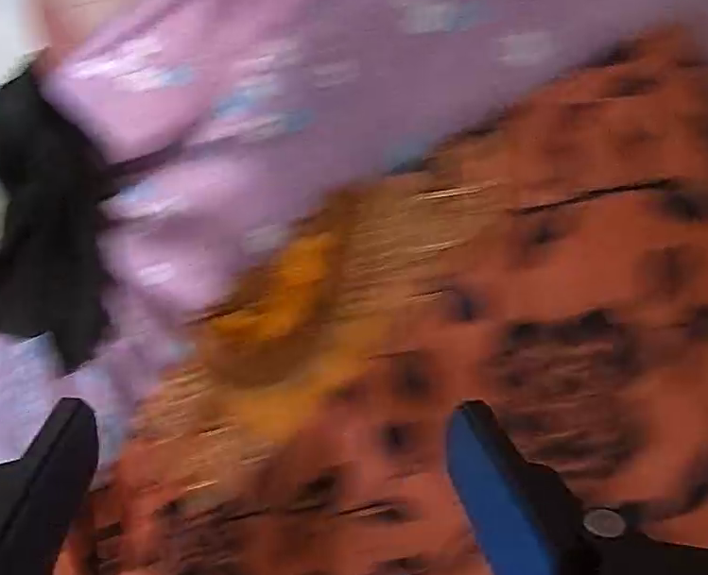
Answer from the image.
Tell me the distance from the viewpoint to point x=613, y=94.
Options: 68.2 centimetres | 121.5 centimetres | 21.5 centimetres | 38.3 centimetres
21.5 centimetres
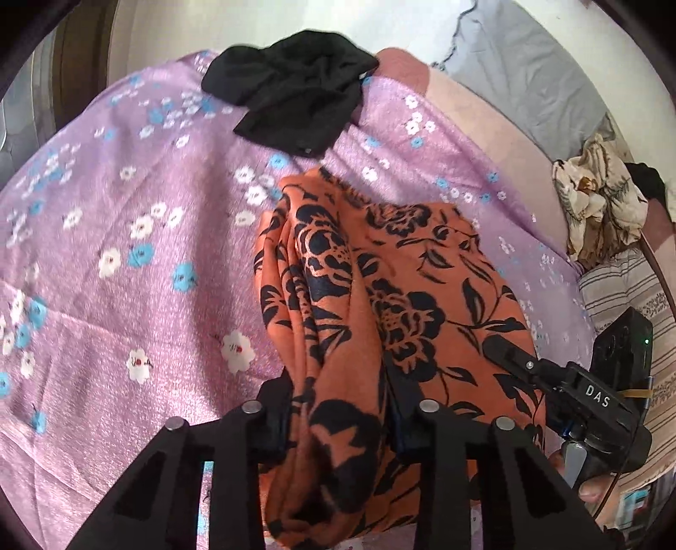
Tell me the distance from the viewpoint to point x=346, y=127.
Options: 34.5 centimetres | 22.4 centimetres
34.5 centimetres
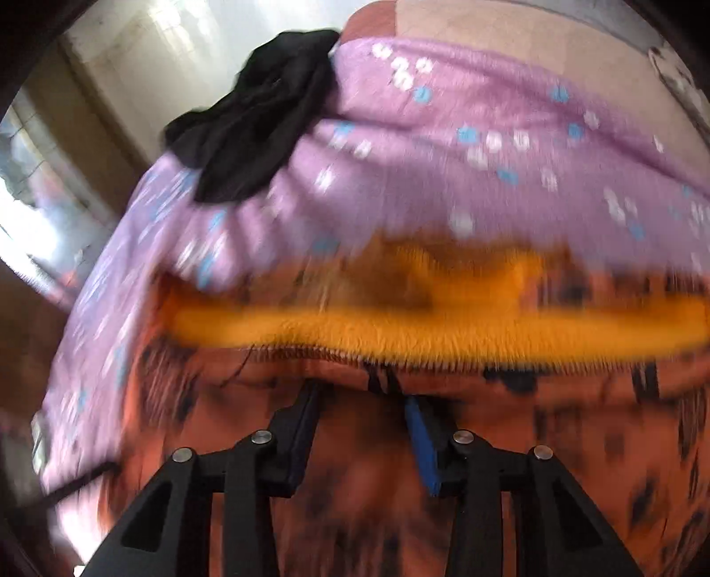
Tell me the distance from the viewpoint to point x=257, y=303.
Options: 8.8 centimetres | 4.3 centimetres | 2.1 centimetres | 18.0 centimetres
18.0 centimetres
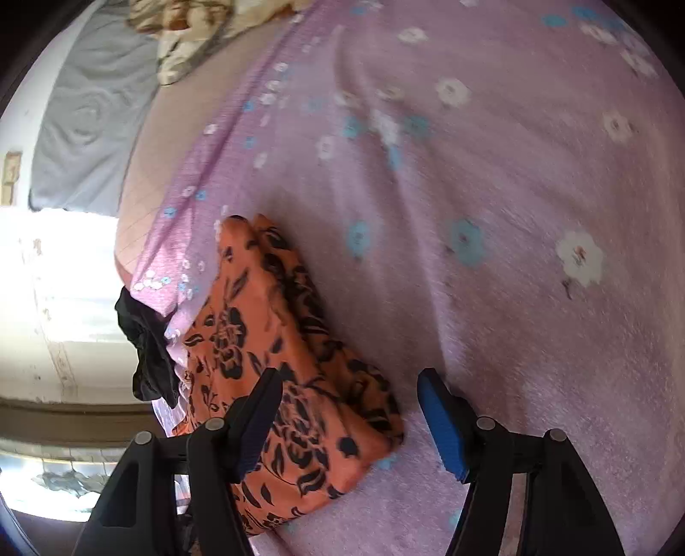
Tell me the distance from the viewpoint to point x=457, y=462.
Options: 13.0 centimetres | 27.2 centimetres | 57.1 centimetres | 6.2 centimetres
6.2 centimetres
